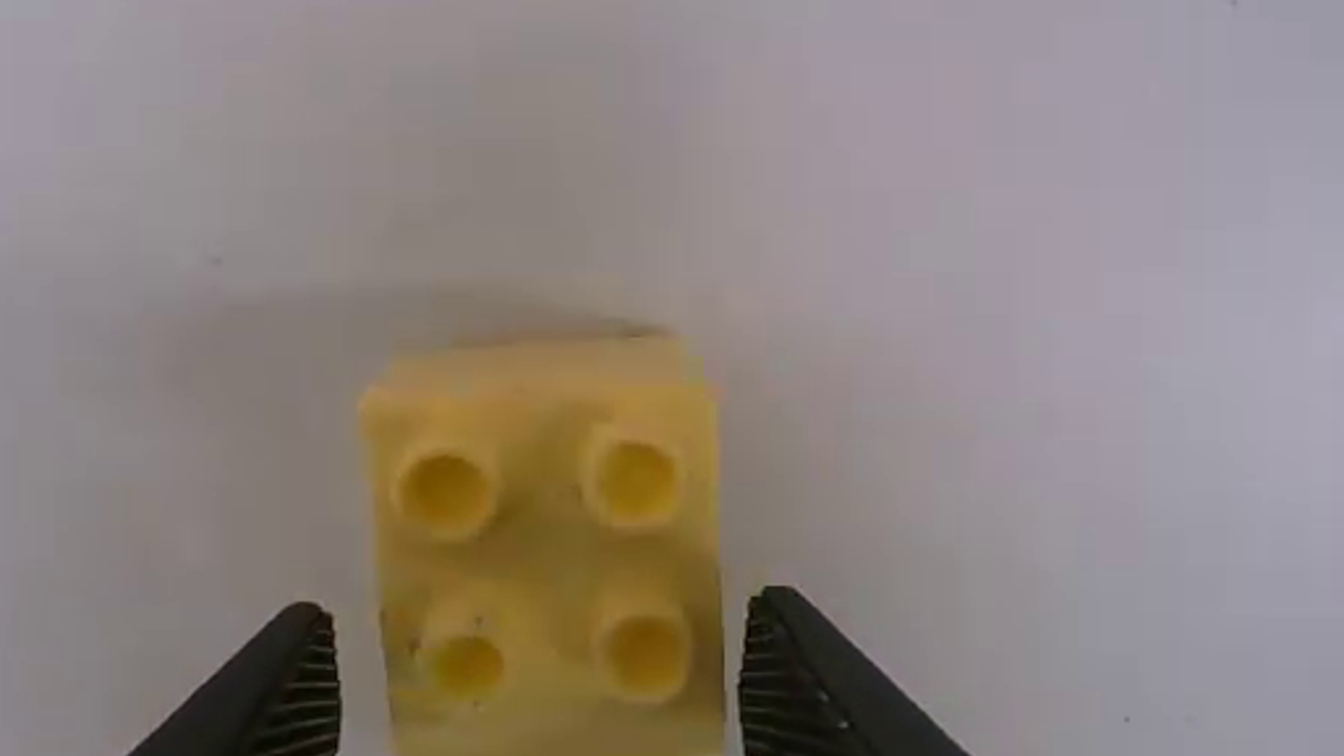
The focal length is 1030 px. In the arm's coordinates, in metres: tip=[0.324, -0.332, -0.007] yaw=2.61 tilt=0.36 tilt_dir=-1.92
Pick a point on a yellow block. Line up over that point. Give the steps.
Yellow block: at (547, 561)
Where the gripper would land: (542, 652)
Error right in the image ≈ 0.001 m
Error up in the image ≈ 0.011 m
Image right, in the arm's axes = (cos(yaw), sin(yaw)) = (cos(2.61), sin(2.61)) = (-0.862, 0.507)
Image up, in the arm's axes = (-sin(yaw), cos(yaw)) = (-0.507, -0.862)
Move = error right × image right + error up × image up = 0.001 × (-0.862, 0.507) + 0.011 × (-0.507, -0.862) = (-0.006, -0.009) m
Goal = tip + move = (0.324, -0.332) + (-0.006, -0.009) = (0.318, -0.341) m
Length of the move = √((-0.006)² + (-0.009)²) = 0.011 m
Already lined up (within 0.02 m)? 0.011 < 0.02, so yes
